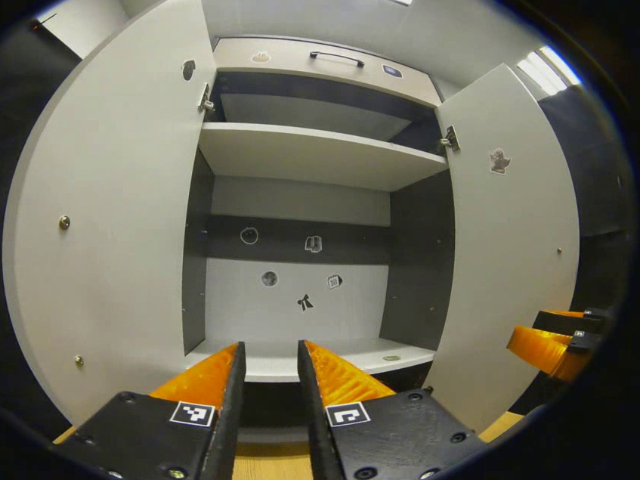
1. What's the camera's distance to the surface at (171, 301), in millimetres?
~224 mm
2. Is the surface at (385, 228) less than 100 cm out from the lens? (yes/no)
yes
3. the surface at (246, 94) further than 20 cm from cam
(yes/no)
yes
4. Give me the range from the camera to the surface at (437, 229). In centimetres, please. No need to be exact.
~42 cm
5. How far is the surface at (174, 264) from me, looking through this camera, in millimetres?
~233 mm
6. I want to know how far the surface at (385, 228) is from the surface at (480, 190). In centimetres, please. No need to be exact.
~29 cm
